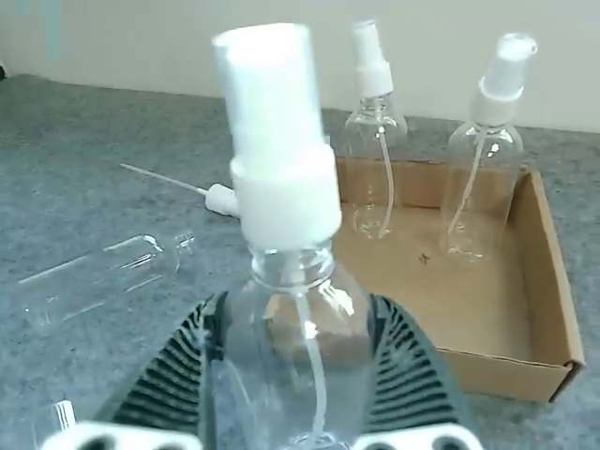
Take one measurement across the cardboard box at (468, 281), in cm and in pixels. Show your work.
Real size ≈ 12.3 cm
Opposite edges: (355, 275), (569, 287)
Size in the image = √((569 − 355)² + (287 − 275)²) = 214 px
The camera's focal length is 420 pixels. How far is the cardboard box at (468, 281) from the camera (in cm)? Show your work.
Depth = focal length × real size ÷ size in the image = 420 × 12.3 ÷ 214 = 24.1 cm
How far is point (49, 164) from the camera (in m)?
0.437
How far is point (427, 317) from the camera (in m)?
0.258
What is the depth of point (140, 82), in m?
0.556
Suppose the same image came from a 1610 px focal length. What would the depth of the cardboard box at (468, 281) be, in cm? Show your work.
Depth = focal length × real size ÷ size in the image = 1610 × 12.3 ÷ 214 = 92.5 cm
